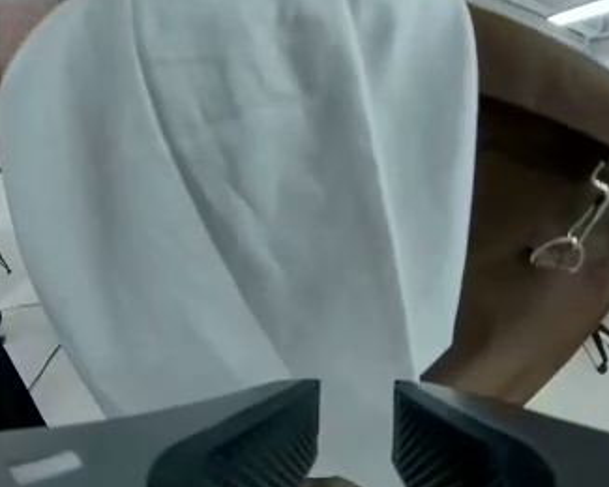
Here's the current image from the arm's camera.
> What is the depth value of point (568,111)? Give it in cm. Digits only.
7.2
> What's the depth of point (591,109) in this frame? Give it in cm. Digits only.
6.8
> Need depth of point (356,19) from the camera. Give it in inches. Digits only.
3.5
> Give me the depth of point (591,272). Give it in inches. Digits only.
4.4
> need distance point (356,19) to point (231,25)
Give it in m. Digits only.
0.059
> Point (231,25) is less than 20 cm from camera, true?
Yes
